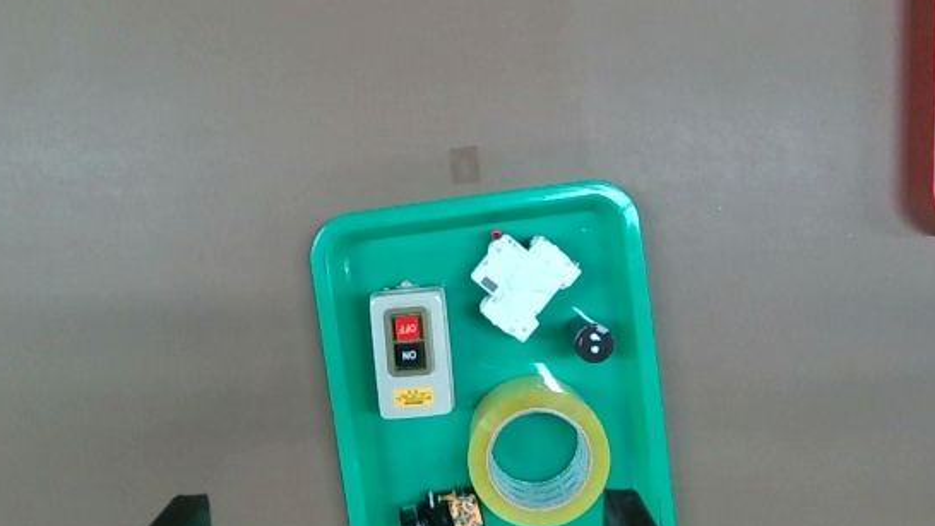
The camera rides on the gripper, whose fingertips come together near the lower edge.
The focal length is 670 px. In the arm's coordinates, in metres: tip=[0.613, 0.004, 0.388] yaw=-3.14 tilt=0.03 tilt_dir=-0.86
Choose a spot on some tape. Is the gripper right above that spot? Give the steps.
Tape: at (536, 504)
Where the gripper would land: (450, 299)
Gap right in the image ≈ 0.067 m
Gap up in the image ≈ -0.158 m
Image right, in the arm's axes = (cos(yaw), sin(yaw)) = (cos(-3.14), sin(-3.14)) = (-1.000, -0.002)
Image up, in the arm's axes = (-sin(yaw), cos(yaw)) = (0.002, -1.000)
Move = gap right × image right + gap up × image up = 0.067 × (-1.000, -0.002) + (-0.158) × (0.002, -1.000) = (-0.067, 0.158) m
Target = tip + move = (0.613, 0.004) + (-0.067, 0.158) = (0.546, 0.162) m
Length of the move = √((-0.067)² + 0.158²) = 0.172 m
Lined up (within 0.02 m)? 0.172 ≥ 0.02, so no
